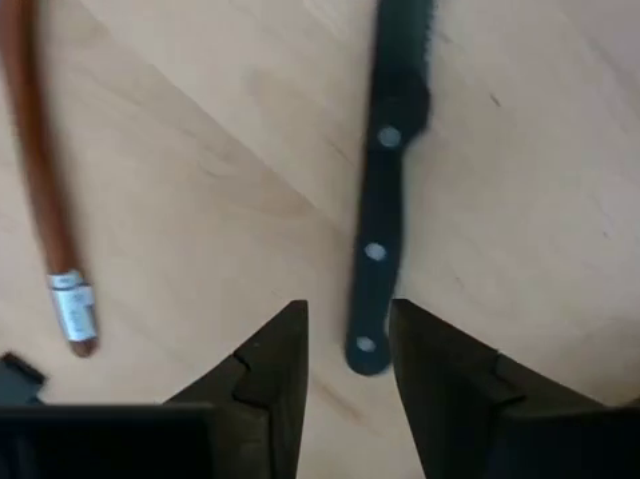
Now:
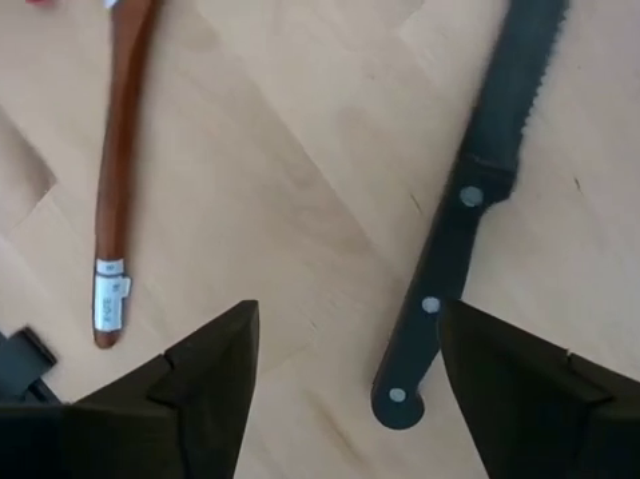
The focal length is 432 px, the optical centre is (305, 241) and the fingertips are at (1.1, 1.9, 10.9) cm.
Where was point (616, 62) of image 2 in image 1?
out of view
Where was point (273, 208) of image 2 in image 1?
[207, 189]
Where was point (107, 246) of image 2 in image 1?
[57, 260]
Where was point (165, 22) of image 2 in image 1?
[44, 25]
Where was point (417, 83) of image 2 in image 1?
[318, 33]
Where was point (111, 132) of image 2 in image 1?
[25, 145]
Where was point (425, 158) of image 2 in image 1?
[340, 106]
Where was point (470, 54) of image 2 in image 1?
out of view
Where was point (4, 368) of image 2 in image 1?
out of view
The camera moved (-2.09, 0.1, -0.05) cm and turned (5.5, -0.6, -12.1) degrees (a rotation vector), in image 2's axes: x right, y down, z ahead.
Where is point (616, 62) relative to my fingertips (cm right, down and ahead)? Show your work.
Same point in image 1: out of view, so can't triangulate
Estimated depth: about 12.8 cm
Right of the camera: about 9.4 cm
Down from the camera: about -5.4 cm
From the fingertips = (right, down, depth) - fingertips = (9.4, -5.4, 12.8) - (1.1, 1.9, 10.9) = (8.3, -7.3, 1.9) cm
Would the fingertips close on that exact spot? no
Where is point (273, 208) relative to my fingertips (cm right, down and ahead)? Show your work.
Same point in image 1: (207, 189)
Lens distortion: small
Without the rotation = (207, 189) rotated by (-5.5, 0.6, 12.1) degrees = (221, 212)
Disparity in x = 221 - 273 = -52 px
Pixels from centre = 221 - 305 = -84 px
Depth = (focal length * move right - pixels from centre * move ahead) / disparity = (432 * (-2.09) - (-84) * (-0.05)) / (-52) = (-902.88 - 4.2) / (-52) = -907.08 / (-52) = 17.4 cm
Right of the camera = (x - centre x) * depth / focal length = (273 - 305) * 17.4 / 432 = -1.3 cm
Down from the camera = (y - centre y) * depth / focal length = (208 - 241) * 17.4 / 432 = -1.3 cm
From the fingertips = (right, down, depth) - fingertips = (-1.3, -1.3, 17.4) - (1.1, 1.9, 10.9) = (-2.4, -3.2, 6.5) cm
Would the fingertips close on that exact spot? no
